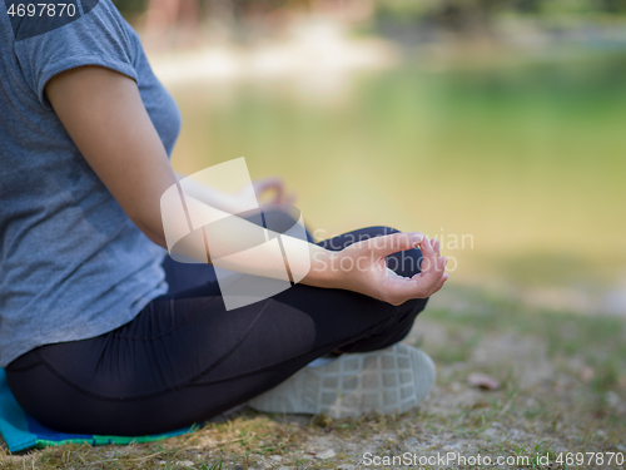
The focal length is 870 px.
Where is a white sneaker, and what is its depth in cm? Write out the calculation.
Position in the image: (356, 384)
Opposite edges: (248, 404), (433, 371)
Size in the image = sqrt((433 - 248)^2 + (404 - 371)^2) = 188 px
True size ≈ 25.0 cm
Distance from the camera = focal length * true size / size in the image = 870 * 25.0 / 188 = 115.7 cm
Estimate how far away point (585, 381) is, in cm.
141.9
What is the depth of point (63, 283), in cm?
101.9
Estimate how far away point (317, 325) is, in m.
1.044
